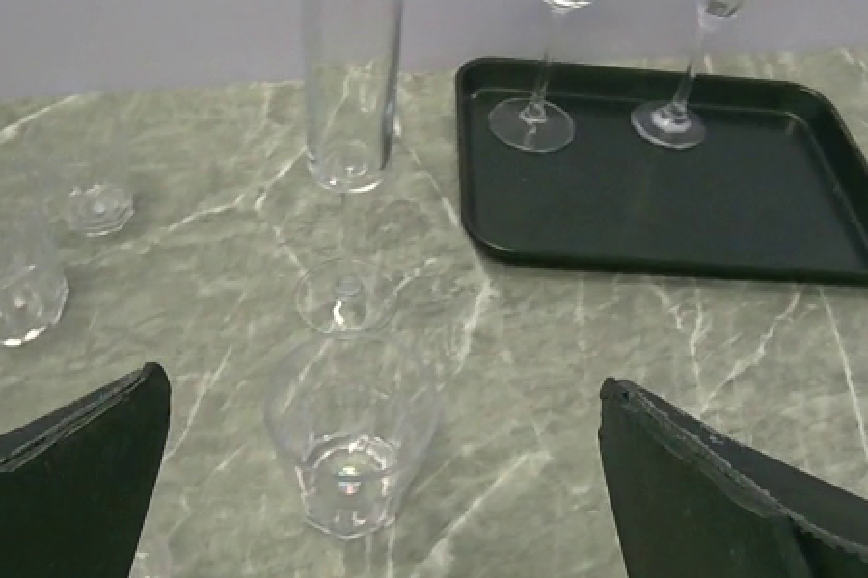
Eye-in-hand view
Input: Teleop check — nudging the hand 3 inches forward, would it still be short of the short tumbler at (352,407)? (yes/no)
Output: Yes.
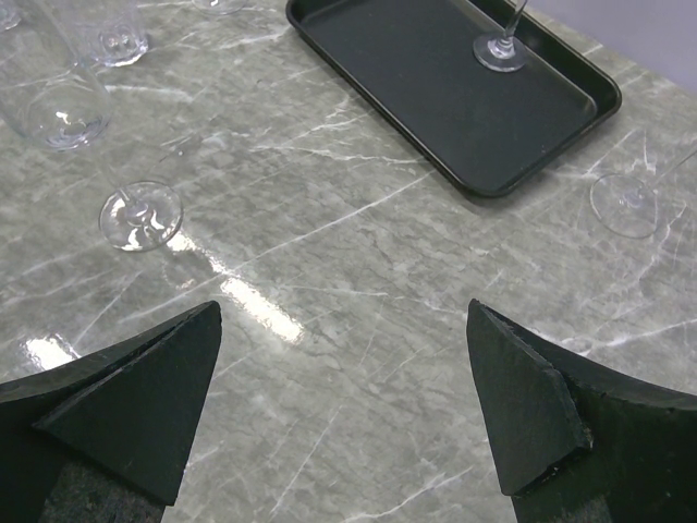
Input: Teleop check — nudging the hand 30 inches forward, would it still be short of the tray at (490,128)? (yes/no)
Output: No.
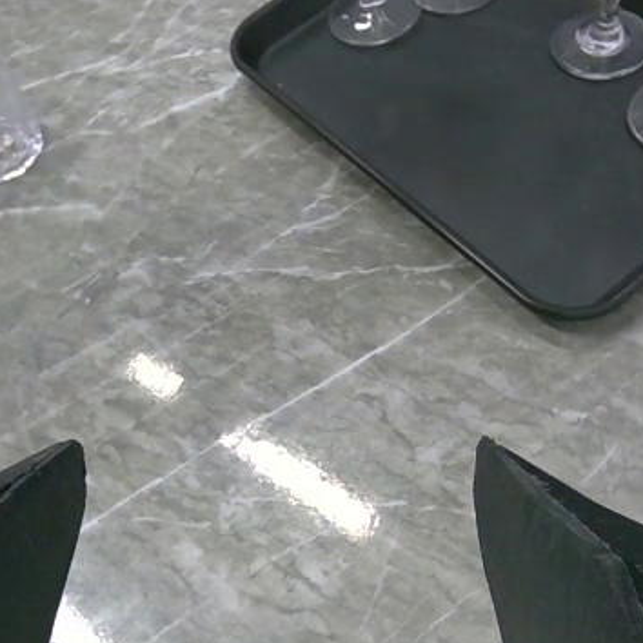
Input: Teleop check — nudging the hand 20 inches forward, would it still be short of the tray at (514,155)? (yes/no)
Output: No.
